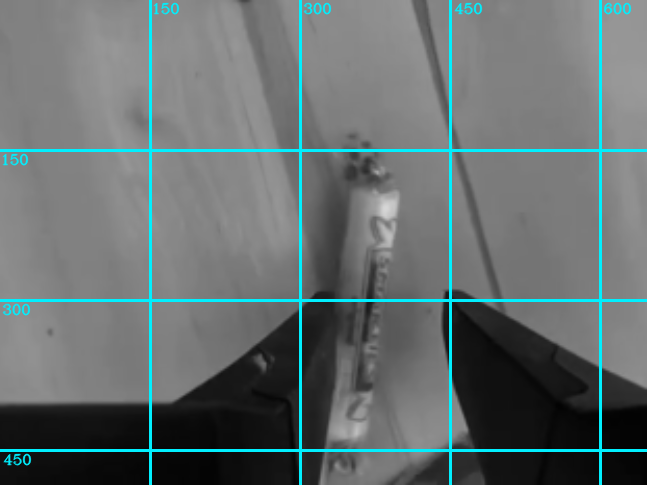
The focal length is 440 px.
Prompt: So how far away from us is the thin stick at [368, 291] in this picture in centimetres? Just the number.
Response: 11.1

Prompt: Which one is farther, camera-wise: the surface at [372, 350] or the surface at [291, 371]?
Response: surface at [372, 350]

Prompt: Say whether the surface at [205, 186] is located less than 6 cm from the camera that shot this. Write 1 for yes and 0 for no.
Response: 0

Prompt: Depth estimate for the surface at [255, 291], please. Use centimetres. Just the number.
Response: 12.0

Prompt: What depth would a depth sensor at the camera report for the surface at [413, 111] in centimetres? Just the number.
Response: 11.3

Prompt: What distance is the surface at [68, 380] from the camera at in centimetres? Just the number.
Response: 12.7

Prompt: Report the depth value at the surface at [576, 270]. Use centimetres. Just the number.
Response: 11.0

